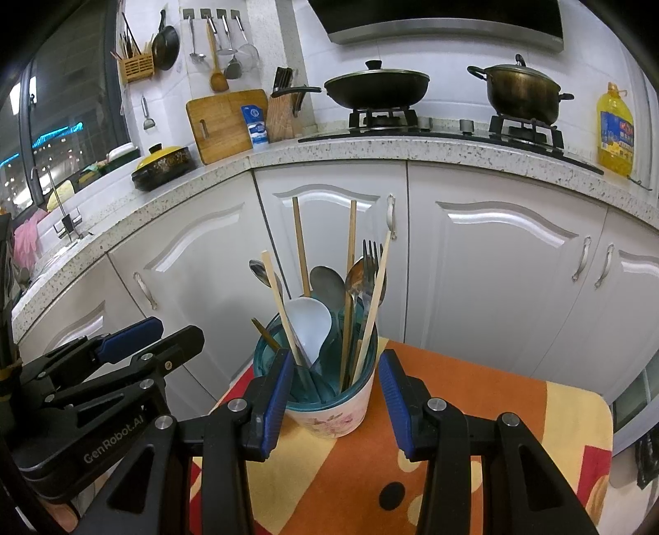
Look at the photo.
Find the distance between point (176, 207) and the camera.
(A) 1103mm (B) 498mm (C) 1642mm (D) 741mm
B

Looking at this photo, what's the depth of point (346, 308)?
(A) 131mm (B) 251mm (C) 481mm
B

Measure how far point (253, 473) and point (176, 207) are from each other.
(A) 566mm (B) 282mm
A

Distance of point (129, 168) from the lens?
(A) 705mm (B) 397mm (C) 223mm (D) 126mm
A

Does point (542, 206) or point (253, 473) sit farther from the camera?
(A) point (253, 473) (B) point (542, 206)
B

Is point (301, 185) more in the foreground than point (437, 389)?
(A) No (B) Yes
A

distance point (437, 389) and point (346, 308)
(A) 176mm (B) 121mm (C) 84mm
A

